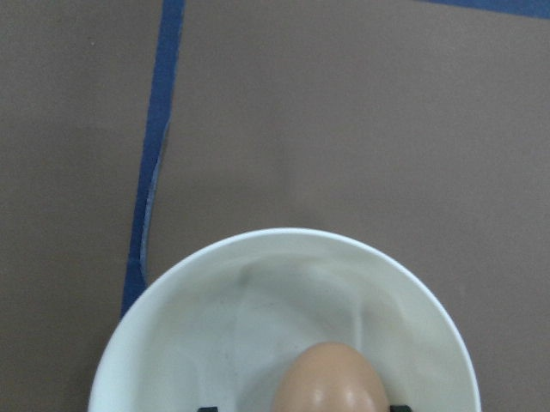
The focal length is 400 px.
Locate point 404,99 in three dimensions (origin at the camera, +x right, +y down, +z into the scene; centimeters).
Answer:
(5.8, -4.9, 18.0)

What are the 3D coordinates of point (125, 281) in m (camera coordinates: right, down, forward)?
(-0.062, 0.030, 0.165)

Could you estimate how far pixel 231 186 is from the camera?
172mm

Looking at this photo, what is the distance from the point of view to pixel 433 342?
5.55 inches

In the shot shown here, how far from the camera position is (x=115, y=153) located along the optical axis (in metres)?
0.170

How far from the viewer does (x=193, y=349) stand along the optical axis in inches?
6.13

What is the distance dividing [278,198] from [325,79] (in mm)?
58

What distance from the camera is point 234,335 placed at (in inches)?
6.34

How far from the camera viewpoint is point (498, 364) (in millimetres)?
173

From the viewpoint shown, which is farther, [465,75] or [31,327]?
[465,75]

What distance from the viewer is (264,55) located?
17.8 cm

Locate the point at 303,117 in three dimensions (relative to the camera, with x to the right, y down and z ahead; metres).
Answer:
(0.013, -0.040, 0.176)

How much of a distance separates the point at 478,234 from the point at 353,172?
6.2 cm

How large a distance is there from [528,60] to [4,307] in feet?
0.835

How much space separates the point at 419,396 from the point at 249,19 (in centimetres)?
17.0

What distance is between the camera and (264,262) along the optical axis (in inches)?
5.97

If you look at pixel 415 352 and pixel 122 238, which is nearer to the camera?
pixel 415 352

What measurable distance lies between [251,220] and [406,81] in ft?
0.310

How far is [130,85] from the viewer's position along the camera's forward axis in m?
0.173

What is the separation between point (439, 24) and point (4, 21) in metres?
0.194
